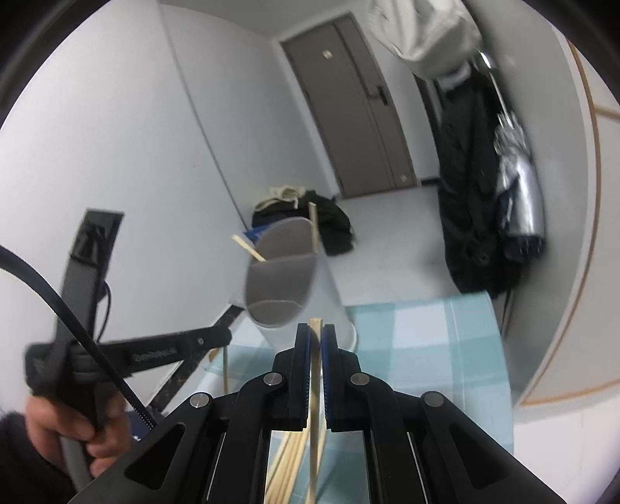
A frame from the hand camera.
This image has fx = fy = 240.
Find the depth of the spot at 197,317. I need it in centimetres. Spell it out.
one hundred ten centimetres
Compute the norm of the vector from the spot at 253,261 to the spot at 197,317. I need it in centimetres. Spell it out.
ninety-eight centimetres
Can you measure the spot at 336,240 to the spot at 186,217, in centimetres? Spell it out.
eighty-seven centimetres
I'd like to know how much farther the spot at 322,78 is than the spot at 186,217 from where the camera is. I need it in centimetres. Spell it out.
eighty-two centimetres
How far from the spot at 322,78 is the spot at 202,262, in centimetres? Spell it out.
two hundred seventeen centimetres
